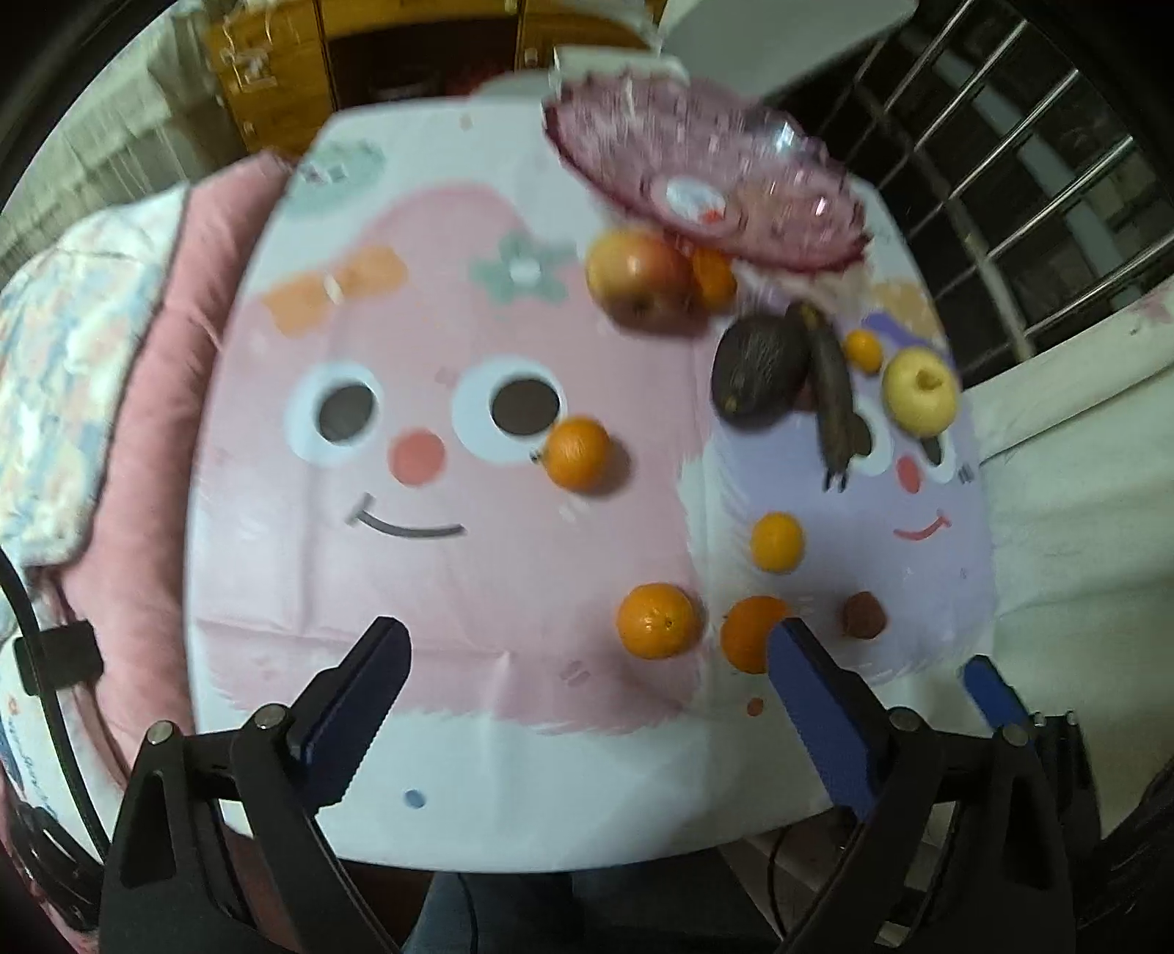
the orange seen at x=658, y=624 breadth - 0.041m
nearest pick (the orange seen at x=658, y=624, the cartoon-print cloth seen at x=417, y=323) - the orange
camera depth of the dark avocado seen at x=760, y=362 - 0.240m
